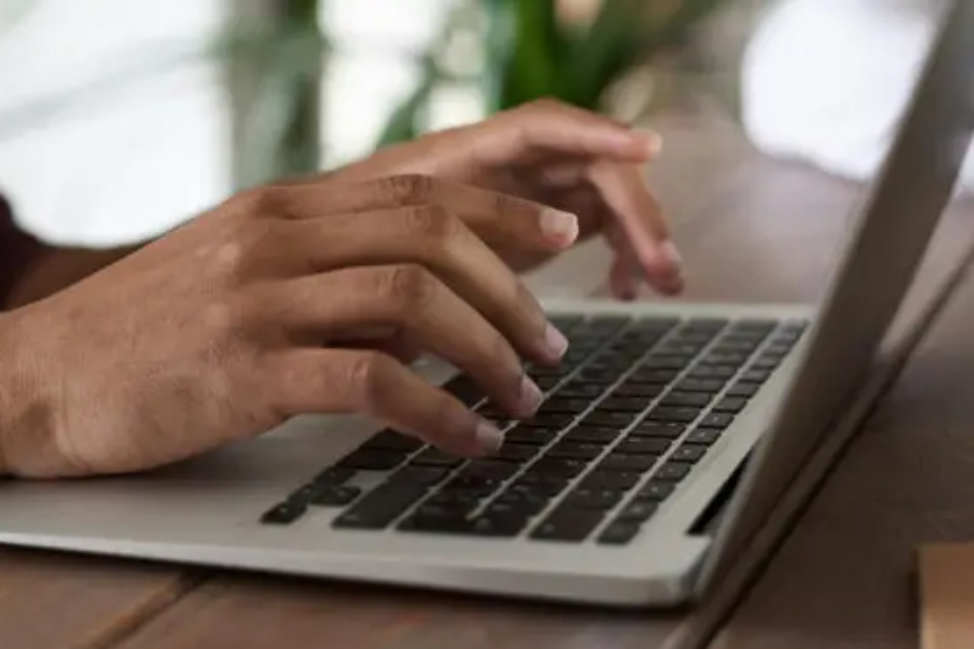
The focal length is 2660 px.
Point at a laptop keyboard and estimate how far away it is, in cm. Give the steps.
Location: (568, 442)
Endpoints: (262, 521), (806, 326)
Size in the image = √((806 - 262)² + (521 - 326)²) = 578 px
Real size ≈ 19.5 cm
Depth = focal length · real size / size in the image = 2660 · 19.5 / 578 = 89.7 cm
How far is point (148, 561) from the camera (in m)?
0.845
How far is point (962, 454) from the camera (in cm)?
93.0
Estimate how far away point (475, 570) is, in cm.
78.4
